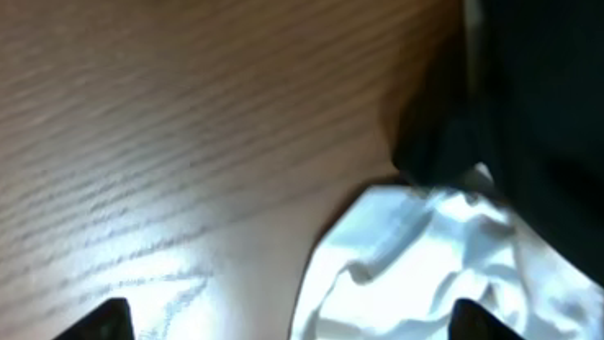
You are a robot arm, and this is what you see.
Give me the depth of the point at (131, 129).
Roughly 0.190 m

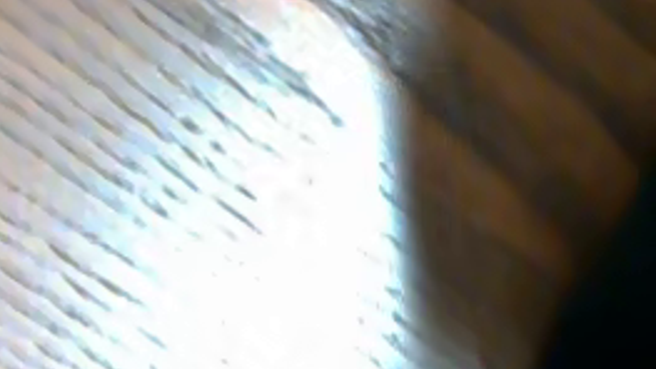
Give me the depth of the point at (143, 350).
Roughly 0.117 m

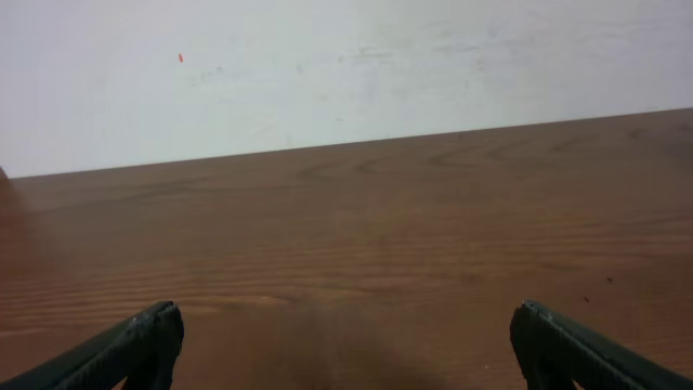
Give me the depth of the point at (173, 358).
Roughly 0.093 m

